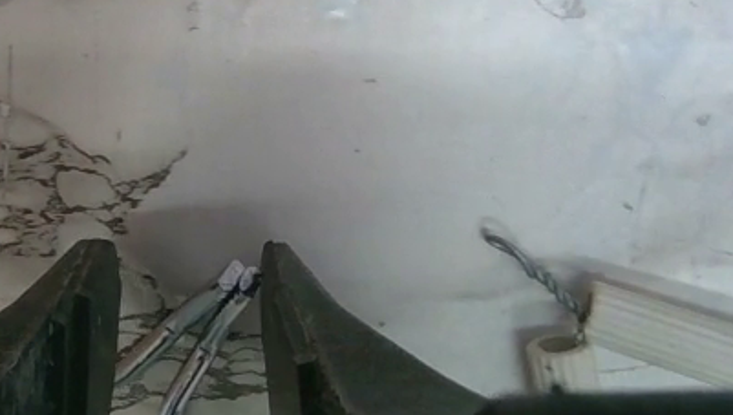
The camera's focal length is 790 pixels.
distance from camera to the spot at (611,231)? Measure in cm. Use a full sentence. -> From the viewpoint of this photo, the spot at (611,231) is 14.6 cm away.
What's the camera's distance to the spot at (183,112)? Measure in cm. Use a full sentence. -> In this image, the depth of the spot at (183,112) is roughly 14.5 cm.
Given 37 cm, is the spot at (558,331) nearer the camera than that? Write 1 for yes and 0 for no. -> 1
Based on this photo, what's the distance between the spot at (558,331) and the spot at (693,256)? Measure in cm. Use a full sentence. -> The estimated distance from the spot at (693,256) to the spot at (558,331) is 2.6 cm.
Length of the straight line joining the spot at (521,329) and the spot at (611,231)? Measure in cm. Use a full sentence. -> The distance from the spot at (521,329) to the spot at (611,231) is 2.4 cm.
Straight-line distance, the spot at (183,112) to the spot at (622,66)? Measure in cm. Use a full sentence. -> As the crow flies, the spot at (183,112) to the spot at (622,66) is 7.5 cm.
